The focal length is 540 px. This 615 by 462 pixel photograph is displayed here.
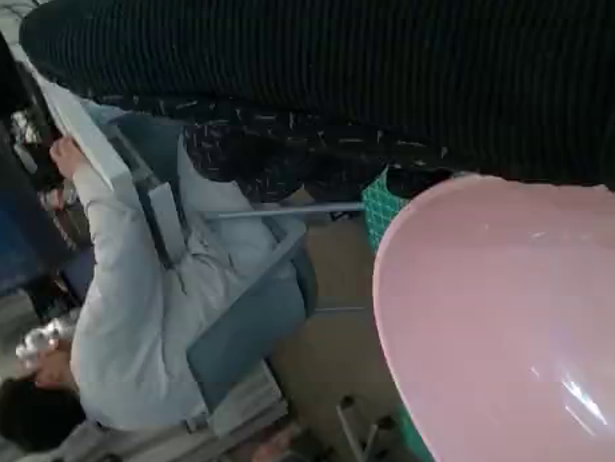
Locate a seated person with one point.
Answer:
(132,321)

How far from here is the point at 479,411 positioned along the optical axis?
23.5 centimetres

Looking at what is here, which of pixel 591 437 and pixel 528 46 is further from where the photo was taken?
pixel 591 437

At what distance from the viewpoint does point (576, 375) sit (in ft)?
0.750

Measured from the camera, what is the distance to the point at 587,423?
0.229 meters

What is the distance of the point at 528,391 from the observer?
234 mm

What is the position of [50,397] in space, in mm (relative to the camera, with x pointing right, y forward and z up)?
(-554, 1104, -357)

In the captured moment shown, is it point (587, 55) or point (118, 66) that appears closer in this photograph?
point (587, 55)

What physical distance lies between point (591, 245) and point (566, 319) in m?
0.039

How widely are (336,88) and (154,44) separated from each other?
2.7cm

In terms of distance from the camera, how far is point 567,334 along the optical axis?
8.77 inches

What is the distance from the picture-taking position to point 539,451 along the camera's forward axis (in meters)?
0.230

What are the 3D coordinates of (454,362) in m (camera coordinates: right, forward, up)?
(0.062, 0.230, -0.056)

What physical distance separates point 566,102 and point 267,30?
3.4cm

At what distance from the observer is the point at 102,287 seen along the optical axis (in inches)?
39.68

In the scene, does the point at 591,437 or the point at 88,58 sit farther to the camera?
the point at 591,437

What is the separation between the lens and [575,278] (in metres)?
0.207

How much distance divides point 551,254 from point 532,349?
0.166 feet
